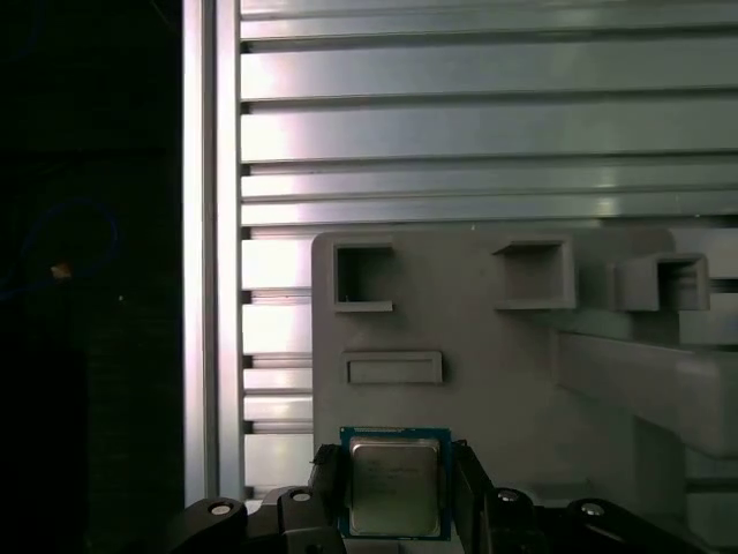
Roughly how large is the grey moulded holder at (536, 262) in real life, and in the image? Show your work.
Actual size: about 3.8 cm
Edge pixels: (533, 236), (535, 308)
Apparent size = sqrt((535 - 533)^2 + (308 - 236)^2) = 72 px
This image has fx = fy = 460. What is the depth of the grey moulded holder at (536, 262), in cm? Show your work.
Distance from the camera = focal length * actual size / apparent size = 460 * 3.8 / 72 = 24.3 cm
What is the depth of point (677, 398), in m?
0.145
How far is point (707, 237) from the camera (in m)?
0.277
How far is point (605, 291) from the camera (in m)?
0.270
